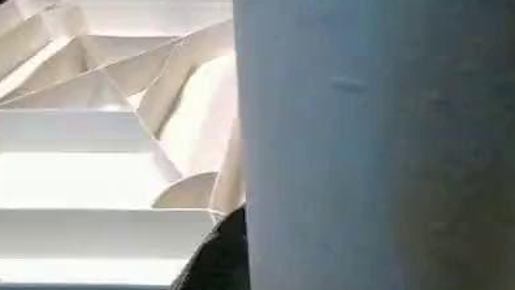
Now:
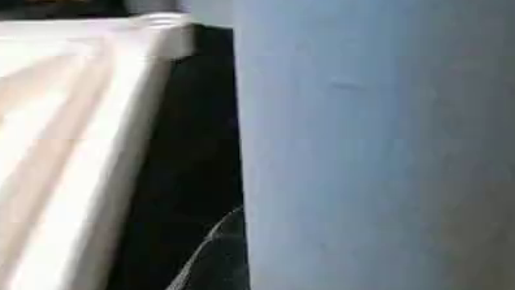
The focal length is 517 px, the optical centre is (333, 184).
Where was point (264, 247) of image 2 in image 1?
on the gripper
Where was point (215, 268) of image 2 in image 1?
on the gripper
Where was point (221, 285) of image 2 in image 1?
on the gripper
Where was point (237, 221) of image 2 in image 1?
on the gripper
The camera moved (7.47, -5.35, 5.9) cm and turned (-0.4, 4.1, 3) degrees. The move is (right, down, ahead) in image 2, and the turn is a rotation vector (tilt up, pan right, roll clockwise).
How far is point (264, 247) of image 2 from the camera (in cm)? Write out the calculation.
Same point in image 1: it moves with the camera, so can't triangulate
Estimated depth ≈ 6.3 cm
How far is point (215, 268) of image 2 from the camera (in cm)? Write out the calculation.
Same point in image 1: it moves with the camera, so can't triangulate
Estimated depth ≈ 7.8 cm
